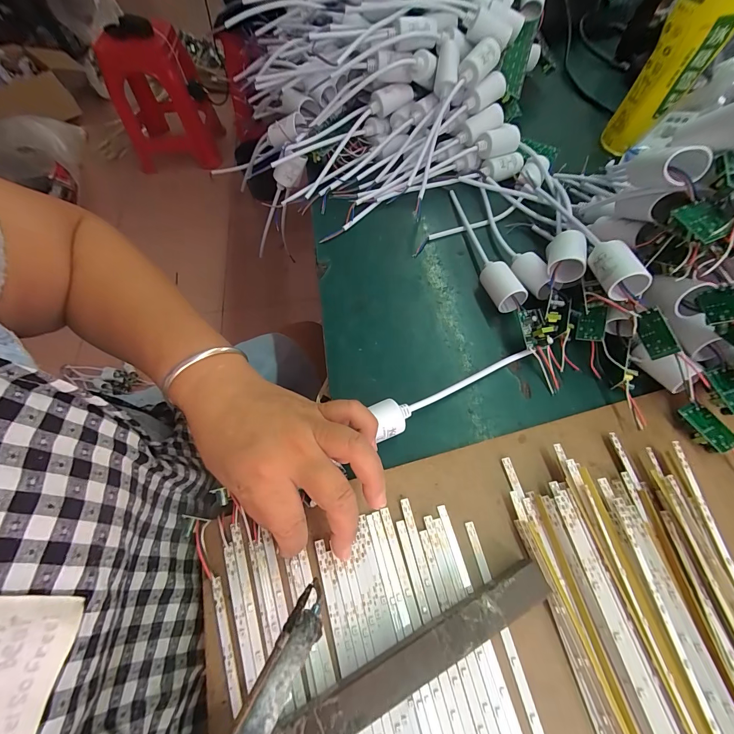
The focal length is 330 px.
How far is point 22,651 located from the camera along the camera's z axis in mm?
132

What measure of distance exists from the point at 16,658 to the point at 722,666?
34.7cm

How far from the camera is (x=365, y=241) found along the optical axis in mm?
375

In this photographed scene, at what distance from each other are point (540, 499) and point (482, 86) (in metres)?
0.44

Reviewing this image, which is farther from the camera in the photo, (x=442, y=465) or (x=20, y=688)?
(x=442, y=465)

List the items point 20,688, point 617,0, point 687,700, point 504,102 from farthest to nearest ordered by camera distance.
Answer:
point 617,0 → point 504,102 → point 687,700 → point 20,688

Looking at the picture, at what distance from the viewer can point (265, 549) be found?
226 mm

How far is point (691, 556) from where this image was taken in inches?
8.44

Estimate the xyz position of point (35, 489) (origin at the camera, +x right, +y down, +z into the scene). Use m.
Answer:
(-0.148, 0.055, 0.149)

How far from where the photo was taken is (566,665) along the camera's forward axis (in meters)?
0.20

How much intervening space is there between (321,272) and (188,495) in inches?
9.39

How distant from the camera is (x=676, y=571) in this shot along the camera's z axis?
8.34 inches

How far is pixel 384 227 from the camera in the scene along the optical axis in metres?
0.39

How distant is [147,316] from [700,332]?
408 mm

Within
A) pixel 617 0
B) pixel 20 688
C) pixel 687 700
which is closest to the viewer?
pixel 20 688

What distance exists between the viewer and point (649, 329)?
0.26 meters

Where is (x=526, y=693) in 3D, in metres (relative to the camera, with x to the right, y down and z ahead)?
(0.093, 0.189, 0.193)

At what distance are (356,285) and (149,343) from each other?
0.622 feet

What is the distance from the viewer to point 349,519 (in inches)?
7.58

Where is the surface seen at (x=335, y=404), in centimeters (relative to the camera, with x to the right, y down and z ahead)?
(-2.1, 2.5, 22.5)

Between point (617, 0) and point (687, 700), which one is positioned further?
point (617, 0)

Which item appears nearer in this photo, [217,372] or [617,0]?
[217,372]

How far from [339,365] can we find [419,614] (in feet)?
0.62
